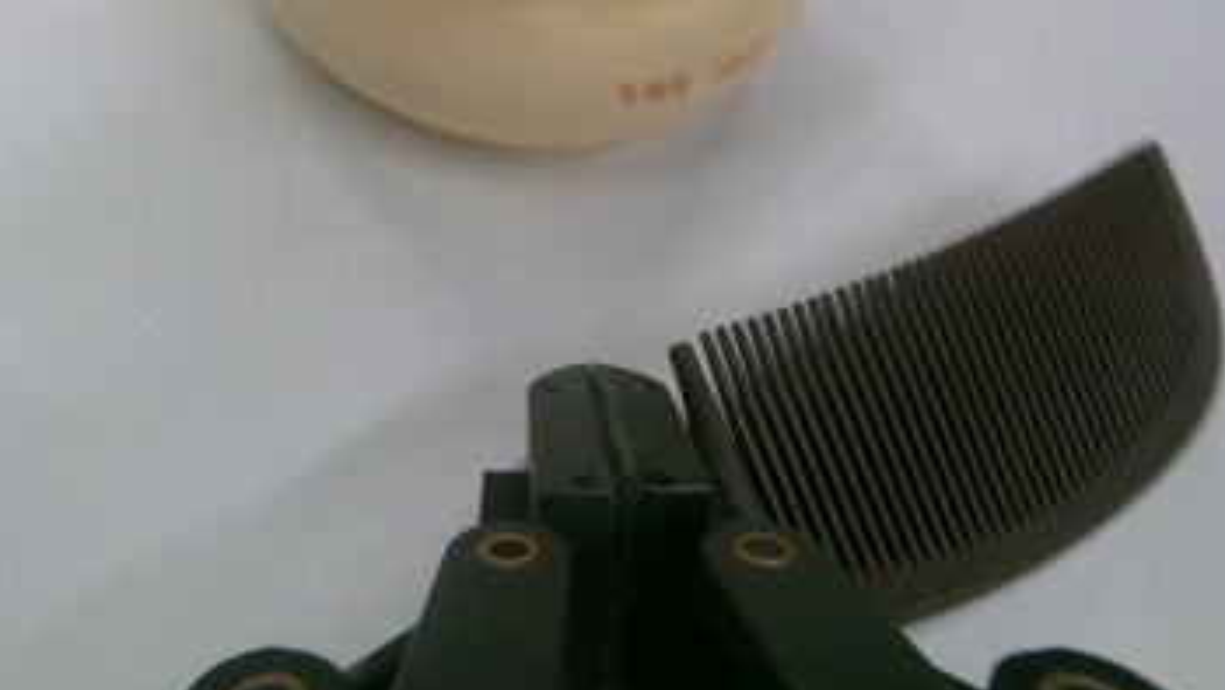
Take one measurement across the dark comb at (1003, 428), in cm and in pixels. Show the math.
Physical size ≈ 4.6 cm
Edge pixels: (931, 255), (1056, 552)
Apparent size = √((1056 − 931)² + (552 − 255)²) = 322 px
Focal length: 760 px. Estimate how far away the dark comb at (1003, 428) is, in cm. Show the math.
Depth = focal length × physical size / apparent size = 760 × 4.6 / 322 = 10.9 cm
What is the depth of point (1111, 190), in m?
0.13
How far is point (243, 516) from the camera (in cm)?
10.5
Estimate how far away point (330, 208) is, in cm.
12.4
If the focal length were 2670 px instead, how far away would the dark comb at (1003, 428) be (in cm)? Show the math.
Depth = focal length × physical size / apparent size = 2670 × 4.6 / 322 = 38.1 cm
